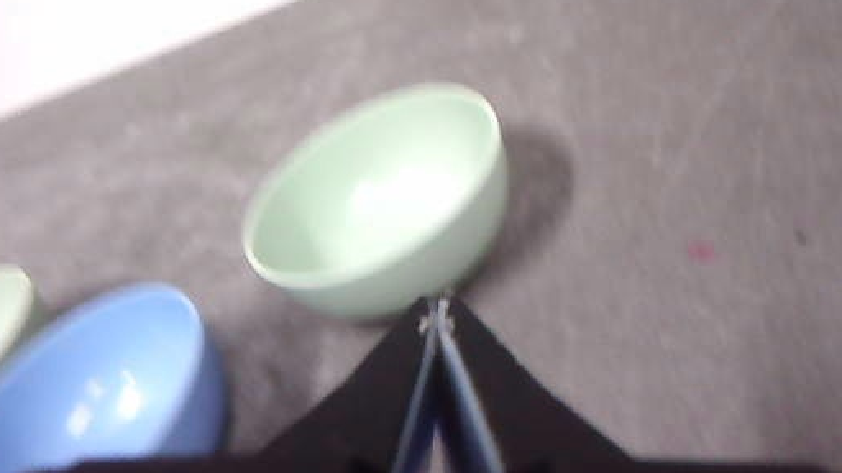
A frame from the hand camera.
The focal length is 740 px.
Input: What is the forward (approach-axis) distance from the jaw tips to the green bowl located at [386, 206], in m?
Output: Around 0.263 m to go.
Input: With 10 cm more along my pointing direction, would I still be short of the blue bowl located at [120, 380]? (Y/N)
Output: Y
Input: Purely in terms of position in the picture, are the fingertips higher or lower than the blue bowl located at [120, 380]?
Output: The fingertips are higher in the picture.
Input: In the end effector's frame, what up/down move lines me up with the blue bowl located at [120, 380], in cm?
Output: The up/down move of the end effector in its own frame that lines it up with the blue bowl located at [120, 380] is 16.4 cm down.
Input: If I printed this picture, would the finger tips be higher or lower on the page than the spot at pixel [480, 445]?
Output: In the picture, the finger tips appear higher than the spot at pixel [480, 445].
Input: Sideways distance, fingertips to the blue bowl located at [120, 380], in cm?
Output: It comes to 16.1 cm to the left.
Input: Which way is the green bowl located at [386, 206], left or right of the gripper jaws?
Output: Left, judging by the image.
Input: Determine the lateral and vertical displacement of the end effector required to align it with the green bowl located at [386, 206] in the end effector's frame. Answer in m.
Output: You'd move 0.028 m to the left and 0.095 m down.
